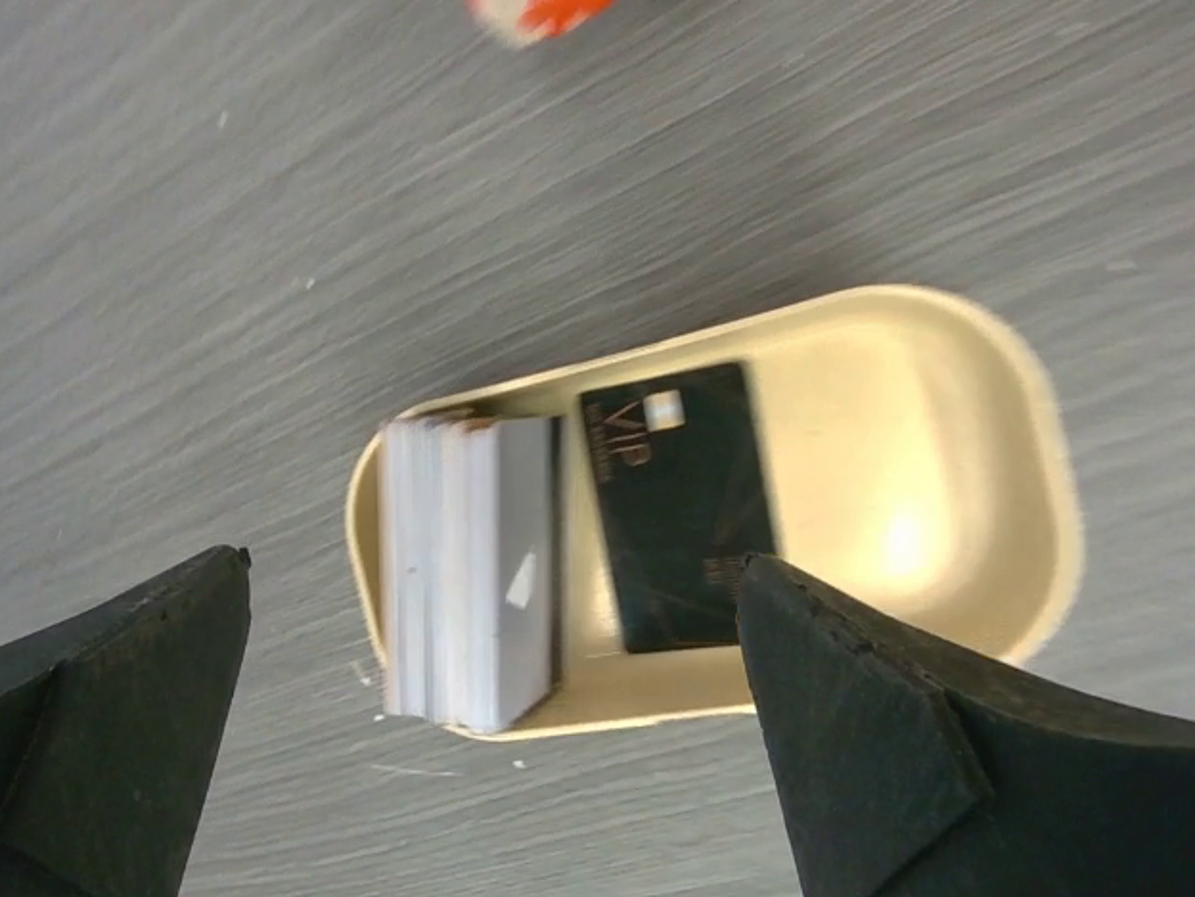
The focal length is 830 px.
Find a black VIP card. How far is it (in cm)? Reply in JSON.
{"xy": [671, 439], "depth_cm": 25.8}
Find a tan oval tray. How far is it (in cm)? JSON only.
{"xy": [920, 483], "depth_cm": 23.6}
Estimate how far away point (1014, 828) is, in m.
0.069
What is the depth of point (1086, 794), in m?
0.060
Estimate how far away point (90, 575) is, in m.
0.355
